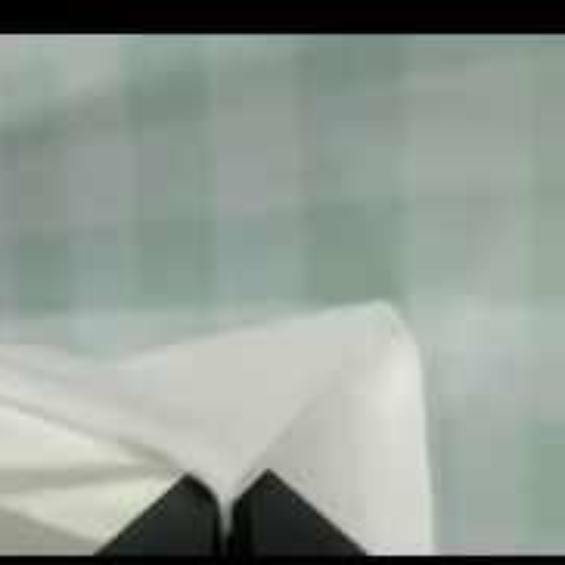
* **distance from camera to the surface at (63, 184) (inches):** 12.6
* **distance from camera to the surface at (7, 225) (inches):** 13.3
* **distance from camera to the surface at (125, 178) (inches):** 12.0
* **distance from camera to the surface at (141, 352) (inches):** 12.2
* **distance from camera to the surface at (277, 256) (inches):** 10.9
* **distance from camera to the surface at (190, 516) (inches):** 5.6
